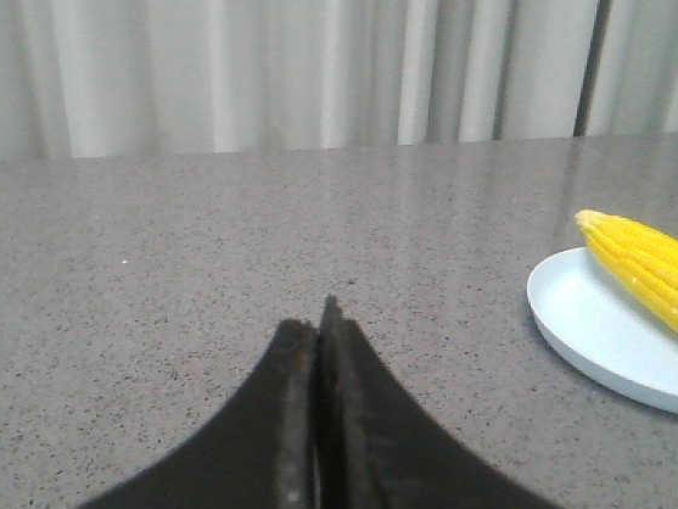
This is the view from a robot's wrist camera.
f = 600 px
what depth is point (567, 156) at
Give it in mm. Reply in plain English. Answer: In camera coordinates, point (567, 156) has a depth of 745 mm.
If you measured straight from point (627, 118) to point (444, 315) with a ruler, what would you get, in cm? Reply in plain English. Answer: Point (627, 118) and point (444, 315) are 56.9 cm apart.
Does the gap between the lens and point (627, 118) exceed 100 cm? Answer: nope
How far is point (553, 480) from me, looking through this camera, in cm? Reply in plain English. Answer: Point (553, 480) has a depth from the camera of 30.3 cm.
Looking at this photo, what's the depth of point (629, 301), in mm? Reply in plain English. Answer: The camera sees point (629, 301) at a depth of 446 mm.
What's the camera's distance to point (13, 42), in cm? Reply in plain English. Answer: The distance between the lens and point (13, 42) is 67.0 cm.
